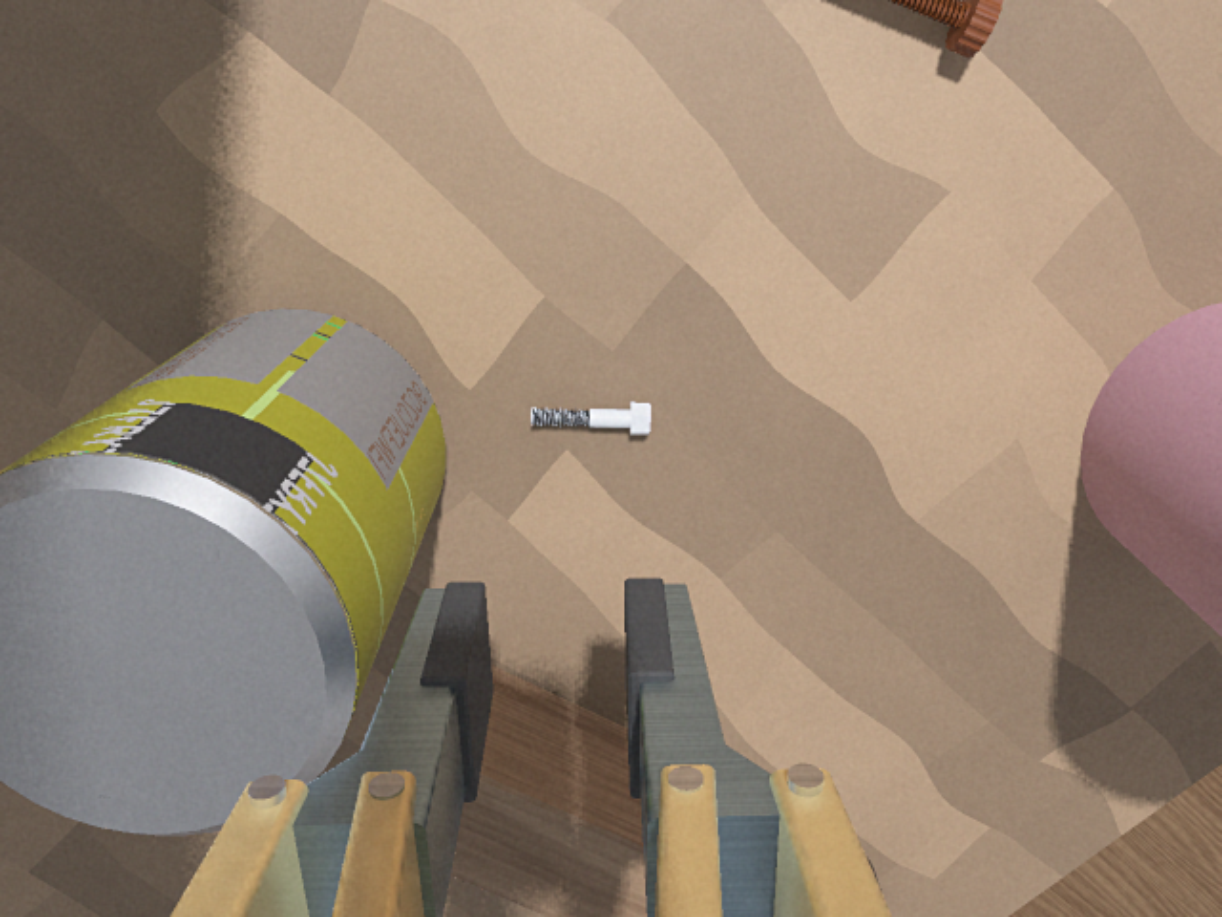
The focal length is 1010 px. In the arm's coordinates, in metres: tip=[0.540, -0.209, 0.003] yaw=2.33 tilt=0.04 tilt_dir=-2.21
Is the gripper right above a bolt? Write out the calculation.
Bolt: pixel (598, 417)
Spot straight below the gripper: (574, 450)
Gap right in the image ≈ 0.007 m
Gap up in the image ≈ 0.011 m
Image right, in the arm's axes = (cos(yaw), sin(yaw)) = (cos(2.33), sin(2.33)) = (-0.688, 0.725)
Image up, in the arm's axes = (-sin(yaw), cos(yaw)) = (-0.725, -0.688)
Move = gap right × image right + gap up × image up = 0.007 × (-0.688, 0.725) + 0.011 × (-0.725, -0.688) = (-0.013, -0.002) m
Goal = tip + move = (0.540, -0.209) + (-0.013, -0.002) = (0.527, -0.211) m
Distance to move = √((-0.013)² + (-0.002)²) = 0.013 m
Lined up (within 0.02 m)? 0.013 < 0.02, so yes
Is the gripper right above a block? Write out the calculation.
Block: pixel (552, 809)
Spot straight below the gripper: (574, 450)
Gap right in the image ≈ -0.007 m
Gap up in the image ≈ -0.077 m
Image right, in the arm's axes = (cos(yaw), sin(yaw)) = (cos(2.33), sin(2.33)) = (-0.688, 0.725)
Image up, in the arm's axes = (-sin(yaw), cos(yaw)) = (-0.725, -0.688)
Move = gap right × image right + gap up × image up = -0.007 × (-0.688, 0.725) + (-0.077) × (-0.725, -0.688) = (0.061, 0.048) m
Goal = tip + move = (0.540, -0.209) + (0.061, 0.048) = (0.601, -0.161) m
Distance to move = √(0.061² + 0.048²) = 0.078 m
Lined up (within 0.02 m)? 0.078 ≥ 0.02, so no
